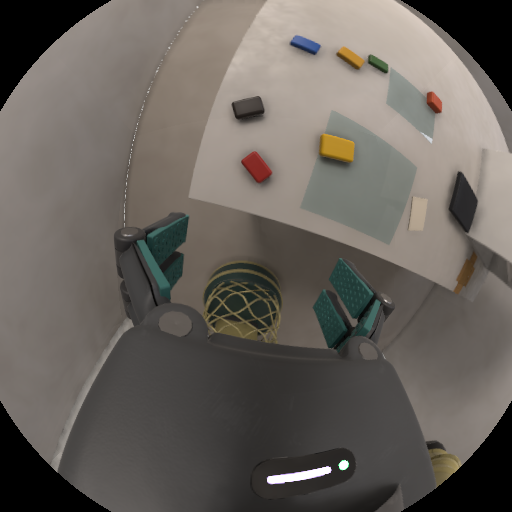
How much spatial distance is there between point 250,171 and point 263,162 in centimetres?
2.8

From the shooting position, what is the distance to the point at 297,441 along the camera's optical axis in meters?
0.017

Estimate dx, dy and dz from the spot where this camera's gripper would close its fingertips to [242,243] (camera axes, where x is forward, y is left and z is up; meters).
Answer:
(1.031, 0.091, 0.090)

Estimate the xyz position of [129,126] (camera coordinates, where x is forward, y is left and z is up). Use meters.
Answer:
(0.718, 0.820, 0.840)

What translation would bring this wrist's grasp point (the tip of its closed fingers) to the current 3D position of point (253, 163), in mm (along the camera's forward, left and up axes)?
(152, 6, 170)

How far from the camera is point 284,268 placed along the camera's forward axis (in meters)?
1.237

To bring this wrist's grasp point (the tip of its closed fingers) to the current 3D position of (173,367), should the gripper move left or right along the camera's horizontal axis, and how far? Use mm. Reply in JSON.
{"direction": "left", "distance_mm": 17}

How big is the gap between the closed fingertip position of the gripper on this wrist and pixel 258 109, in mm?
285

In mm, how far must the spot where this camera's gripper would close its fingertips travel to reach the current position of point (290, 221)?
238

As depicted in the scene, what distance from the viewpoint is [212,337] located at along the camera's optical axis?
0.133 ft

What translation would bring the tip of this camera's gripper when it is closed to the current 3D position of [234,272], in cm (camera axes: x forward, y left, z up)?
(94.7, 13.4, -9.3)

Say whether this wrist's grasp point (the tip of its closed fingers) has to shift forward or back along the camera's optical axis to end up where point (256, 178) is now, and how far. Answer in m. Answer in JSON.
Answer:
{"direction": "forward", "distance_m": 0.164}

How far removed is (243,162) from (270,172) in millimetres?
51

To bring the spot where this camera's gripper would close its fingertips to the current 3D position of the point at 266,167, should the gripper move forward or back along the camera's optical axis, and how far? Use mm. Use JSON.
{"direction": "forward", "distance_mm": 155}

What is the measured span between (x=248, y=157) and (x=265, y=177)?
0.047m

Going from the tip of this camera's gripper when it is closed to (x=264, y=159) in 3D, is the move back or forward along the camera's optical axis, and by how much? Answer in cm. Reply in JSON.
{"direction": "forward", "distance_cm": 16.4}

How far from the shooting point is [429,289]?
1356 millimetres

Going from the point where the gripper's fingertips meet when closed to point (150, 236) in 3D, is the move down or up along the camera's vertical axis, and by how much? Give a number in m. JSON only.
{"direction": "up", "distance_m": 0.017}

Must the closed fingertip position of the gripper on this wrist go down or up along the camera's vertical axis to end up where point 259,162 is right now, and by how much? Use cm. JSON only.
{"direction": "up", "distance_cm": 17.2}

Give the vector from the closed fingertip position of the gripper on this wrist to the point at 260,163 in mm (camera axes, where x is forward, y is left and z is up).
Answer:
(152, -6, 170)
